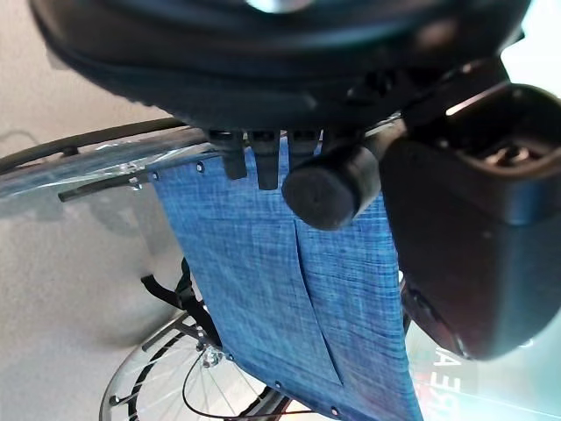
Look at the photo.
Q: I'd like the distance from the camera to the spot at pixel (x=187, y=201). [cm] Reply in plain English.
A: Its depth is about 31.0 cm.
Q: farther from camera: the spot at pixel (x=478, y=301) or the spot at pixel (x=48, y=99)? Reply in plain English.
A: the spot at pixel (x=48, y=99)
Q: In this image, which is closer: the spot at pixel (x=88, y=241) or the spot at pixel (x=289, y=309)? Reply in plain English.
A: Looks like the spot at pixel (x=289, y=309).
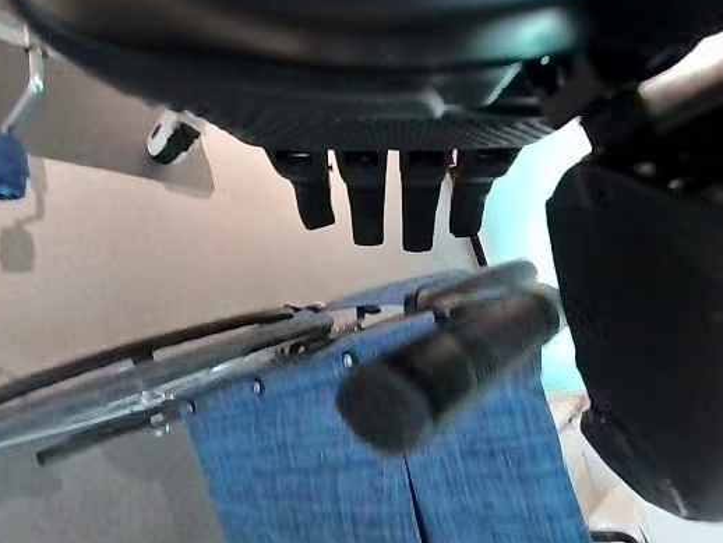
Q: I'd like the distance from the camera to the spot at pixel (x=140, y=225). [cm] Reply in plain English.
A: Its depth is about 74.1 cm.
Q: farther from camera: the spot at pixel (x=419, y=462) or the spot at pixel (x=50, y=34)? Reply in plain English.
A: the spot at pixel (x=419, y=462)
Q: In this image, which is closer: the spot at pixel (x=91, y=487) or the spot at pixel (x=570, y=189)? Reply in plain English.
A: Looks like the spot at pixel (x=570, y=189).
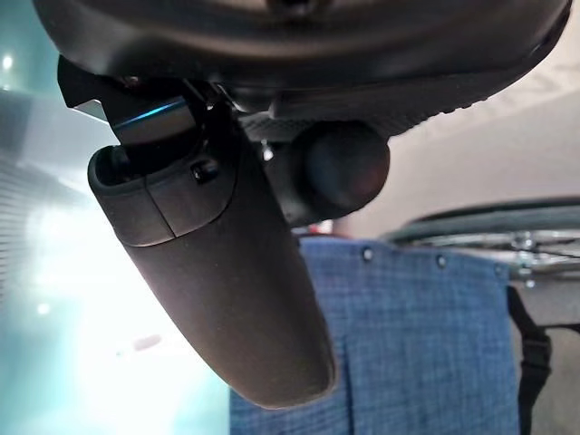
Q: I'd like the distance from the camera to the spot at pixel (x=490, y=414). [cm] Reply in plain English.
A: Its depth is about 33.2 cm.
Q: farther from camera: the spot at pixel (x=207, y=351) or the spot at pixel (x=323, y=14)? Reply in plain English.
A: the spot at pixel (x=207, y=351)
Q: In this image, which is closer: the spot at pixel (x=455, y=354) or the spot at pixel (x=344, y=358)? Reply in plain English.
A: Looks like the spot at pixel (x=344, y=358).
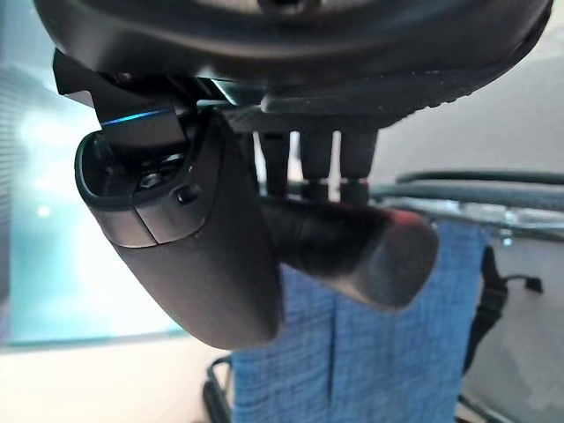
Q: I'd like the distance from the camera to the spot at pixel (x=427, y=273). [cm] Reply in plain English.
A: Its depth is about 9.2 cm.
Q: farther from camera: the spot at pixel (x=385, y=268) or the spot at pixel (x=300, y=354)? Reply in plain English.
A: the spot at pixel (x=300, y=354)
Q: In this image, which is closer: the spot at pixel (x=284, y=404) or the spot at pixel (x=330, y=274)? Reply in plain English.
A: Looks like the spot at pixel (x=330, y=274).
